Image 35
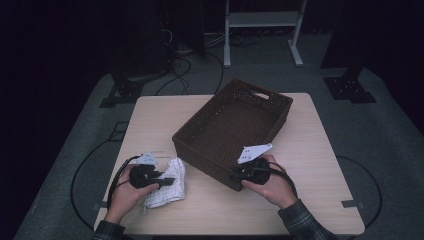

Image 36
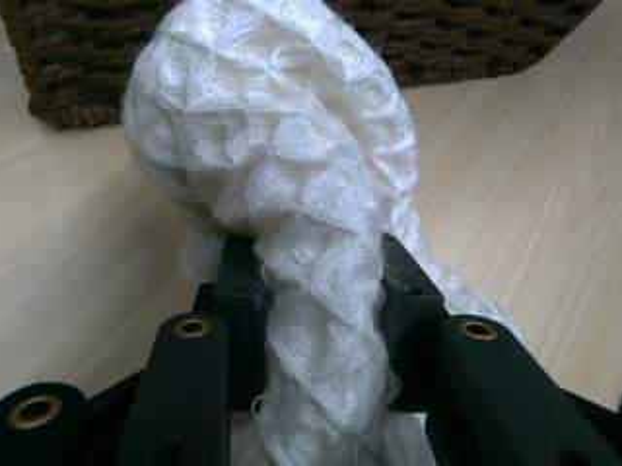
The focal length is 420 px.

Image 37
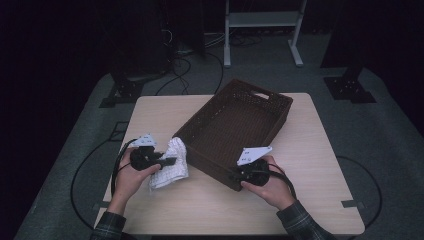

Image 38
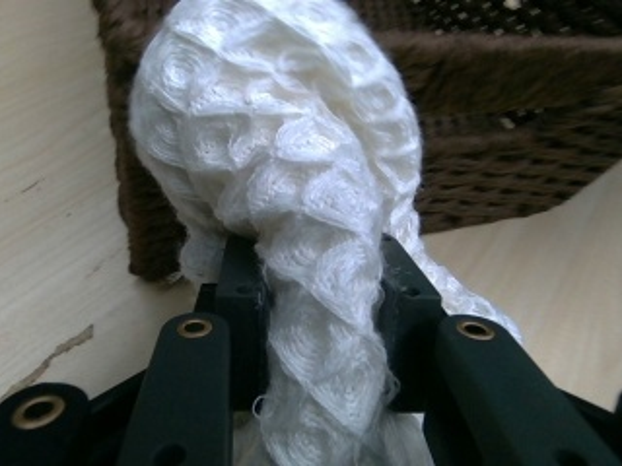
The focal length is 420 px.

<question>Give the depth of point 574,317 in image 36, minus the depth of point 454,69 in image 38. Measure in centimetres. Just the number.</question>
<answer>6.0</answer>
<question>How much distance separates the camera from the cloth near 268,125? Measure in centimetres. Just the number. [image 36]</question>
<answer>7.9</answer>
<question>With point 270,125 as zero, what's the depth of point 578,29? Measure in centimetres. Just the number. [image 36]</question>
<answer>20.9</answer>
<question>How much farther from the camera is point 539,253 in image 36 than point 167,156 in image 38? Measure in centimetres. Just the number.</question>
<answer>11.7</answer>
